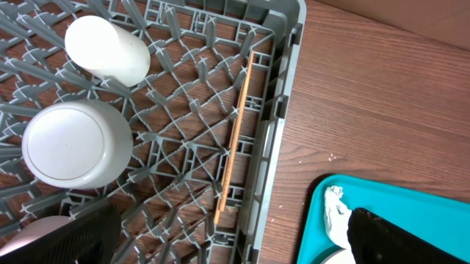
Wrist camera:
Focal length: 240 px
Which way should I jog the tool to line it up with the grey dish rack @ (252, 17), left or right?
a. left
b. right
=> b. right
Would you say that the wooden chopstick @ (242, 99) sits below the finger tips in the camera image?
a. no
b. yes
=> a. no
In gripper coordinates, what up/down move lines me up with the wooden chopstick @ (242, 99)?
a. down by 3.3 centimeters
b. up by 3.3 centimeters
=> a. down by 3.3 centimeters
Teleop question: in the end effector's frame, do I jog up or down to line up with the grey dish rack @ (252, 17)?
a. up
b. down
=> a. up
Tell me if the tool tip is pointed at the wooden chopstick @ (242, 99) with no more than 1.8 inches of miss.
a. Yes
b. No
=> a. Yes
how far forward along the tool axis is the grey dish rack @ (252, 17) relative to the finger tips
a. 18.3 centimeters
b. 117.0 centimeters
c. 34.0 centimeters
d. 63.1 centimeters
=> c. 34.0 centimeters
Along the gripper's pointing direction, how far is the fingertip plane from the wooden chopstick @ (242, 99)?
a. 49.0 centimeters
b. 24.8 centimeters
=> b. 24.8 centimeters
